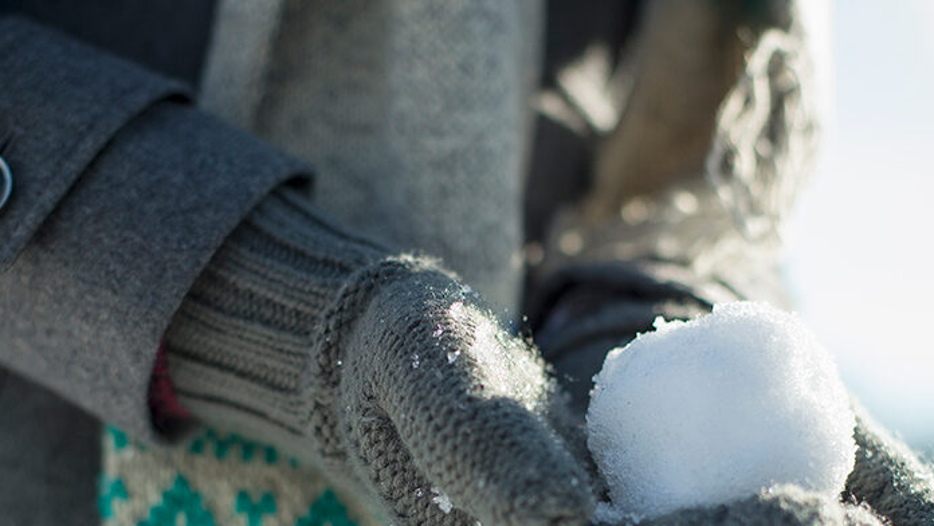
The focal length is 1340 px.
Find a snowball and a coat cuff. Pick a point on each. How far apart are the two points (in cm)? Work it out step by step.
Snowball: pixel (721, 412), depth ≈ 37.0 cm
Coat cuff: pixel (67, 214), depth ≈ 40.2 cm
Gap in the image plane ≈ 20.0 cm
Depth gap = 40.2 - 37.0 = 3.2 cm
Straight-line distance = sqrt(gap in the image plane^2 + depth gap^2) = sqrt(20.0^2 + 3.2^2) = 20.3 cm
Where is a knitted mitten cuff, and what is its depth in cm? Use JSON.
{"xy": [263, 318], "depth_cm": 40.4}
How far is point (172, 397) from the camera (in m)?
0.425
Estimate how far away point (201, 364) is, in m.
0.415
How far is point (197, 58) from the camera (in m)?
0.476
